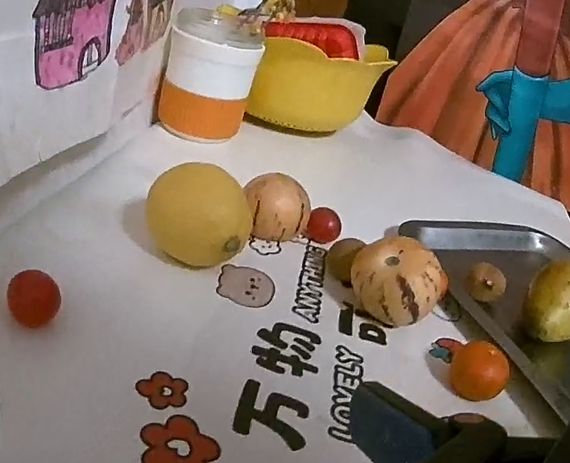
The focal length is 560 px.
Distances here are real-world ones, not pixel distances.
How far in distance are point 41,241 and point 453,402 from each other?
0.23 meters

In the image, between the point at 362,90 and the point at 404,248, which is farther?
the point at 362,90

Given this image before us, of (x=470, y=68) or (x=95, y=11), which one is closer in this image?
(x=95, y=11)

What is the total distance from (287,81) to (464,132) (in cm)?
54.6

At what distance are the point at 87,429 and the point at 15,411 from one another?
0.03 metres

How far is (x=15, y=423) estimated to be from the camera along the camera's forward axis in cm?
17.3

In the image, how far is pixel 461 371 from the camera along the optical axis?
270 mm

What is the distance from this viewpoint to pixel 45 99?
0.884 ft

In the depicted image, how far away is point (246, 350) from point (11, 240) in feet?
0.45

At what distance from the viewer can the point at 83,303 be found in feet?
0.80

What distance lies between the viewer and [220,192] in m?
0.29

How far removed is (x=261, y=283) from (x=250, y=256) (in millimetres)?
29

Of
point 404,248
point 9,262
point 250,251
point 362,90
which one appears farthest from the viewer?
point 362,90

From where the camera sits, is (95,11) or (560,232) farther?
(560,232)

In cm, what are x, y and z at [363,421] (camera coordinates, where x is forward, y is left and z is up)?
(13.0, -2.1, -4.6)

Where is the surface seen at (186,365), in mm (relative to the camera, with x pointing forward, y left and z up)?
(234, 42, -59)

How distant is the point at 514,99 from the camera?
918mm

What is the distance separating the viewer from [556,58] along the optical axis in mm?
876

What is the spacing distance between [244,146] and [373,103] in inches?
20.20

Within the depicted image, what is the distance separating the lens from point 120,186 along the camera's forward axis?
14.28 inches

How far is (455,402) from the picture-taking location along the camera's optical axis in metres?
0.27

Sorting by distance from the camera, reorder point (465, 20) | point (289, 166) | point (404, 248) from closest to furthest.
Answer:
1. point (404, 248)
2. point (289, 166)
3. point (465, 20)

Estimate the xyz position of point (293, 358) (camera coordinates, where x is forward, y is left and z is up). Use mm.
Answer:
(262, -5, -61)
